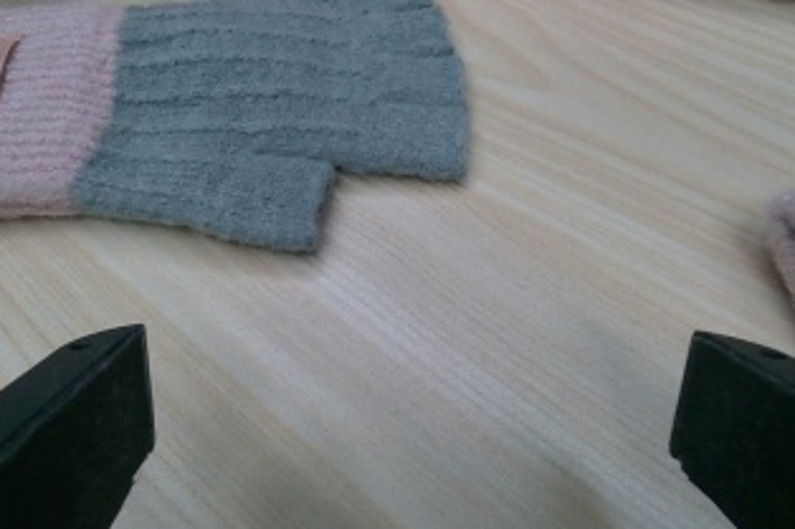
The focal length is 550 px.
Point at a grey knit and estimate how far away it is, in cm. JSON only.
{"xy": [279, 89], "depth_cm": 16.2}
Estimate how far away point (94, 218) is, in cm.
15.3
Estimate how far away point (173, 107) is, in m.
0.156
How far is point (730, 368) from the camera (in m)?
0.076
